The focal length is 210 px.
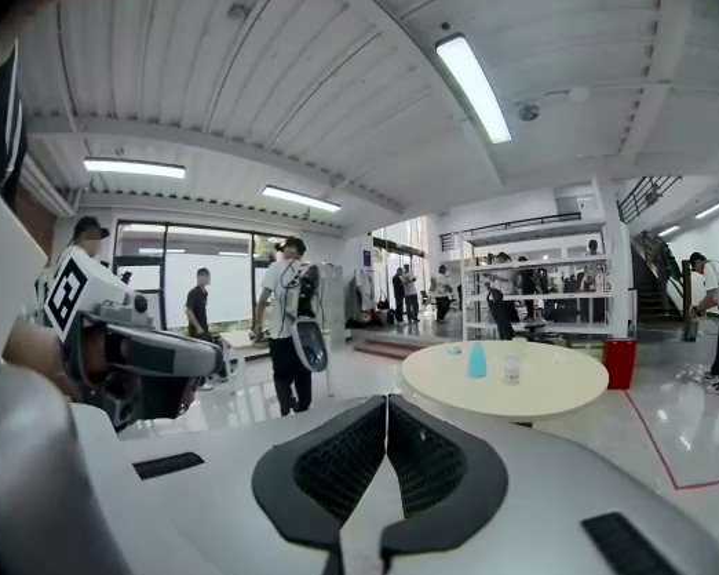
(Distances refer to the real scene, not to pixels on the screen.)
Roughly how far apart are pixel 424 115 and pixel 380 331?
407.1 centimetres

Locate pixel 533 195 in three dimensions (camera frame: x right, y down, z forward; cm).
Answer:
(629.1, -352.5, 579.7)

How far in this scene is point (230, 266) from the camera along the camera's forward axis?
405.2 cm

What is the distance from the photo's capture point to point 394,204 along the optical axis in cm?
386.3

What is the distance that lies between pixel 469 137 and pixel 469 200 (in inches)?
59.85

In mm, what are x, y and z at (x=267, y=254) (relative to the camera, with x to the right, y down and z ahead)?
(-2037, -738, 4480)

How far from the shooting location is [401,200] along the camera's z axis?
379.4cm

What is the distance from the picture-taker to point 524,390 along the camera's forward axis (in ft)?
1.815

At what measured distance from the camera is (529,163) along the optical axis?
2.161 metres

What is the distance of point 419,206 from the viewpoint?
3.740 meters

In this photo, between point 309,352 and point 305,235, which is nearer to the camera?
point 309,352

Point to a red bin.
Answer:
(620, 361)

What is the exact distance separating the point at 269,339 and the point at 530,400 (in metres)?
1.867

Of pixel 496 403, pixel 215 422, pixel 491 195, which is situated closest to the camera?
pixel 496 403

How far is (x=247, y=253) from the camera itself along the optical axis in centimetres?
425.4

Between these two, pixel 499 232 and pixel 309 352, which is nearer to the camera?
pixel 309 352

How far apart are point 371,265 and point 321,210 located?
2366 mm

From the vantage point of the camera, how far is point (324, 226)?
16.605ft
